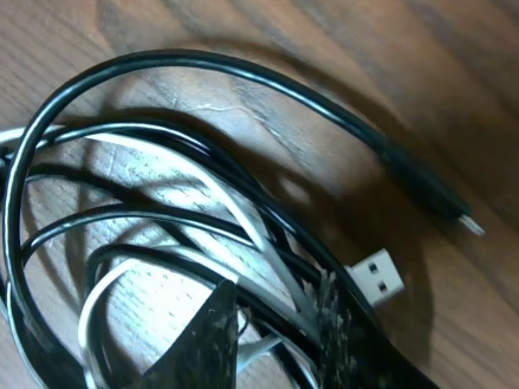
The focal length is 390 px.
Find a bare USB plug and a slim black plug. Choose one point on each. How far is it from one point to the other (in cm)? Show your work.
Bare USB plug: pixel (378, 277), depth ~ 10.4 cm
Slim black plug: pixel (432, 199), depth ~ 10.1 cm
Difference across the image ~ 2.5 cm
Depth difference = 10.4 - 10.1 = 0.3 cm
Distance = sqrt(difference across the image**2 + depth difference**2) = sqrt(2.5**2 + 0.3**2) = 2.5 cm
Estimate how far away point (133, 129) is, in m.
0.12
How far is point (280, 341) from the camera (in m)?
0.11
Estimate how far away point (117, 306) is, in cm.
14.2
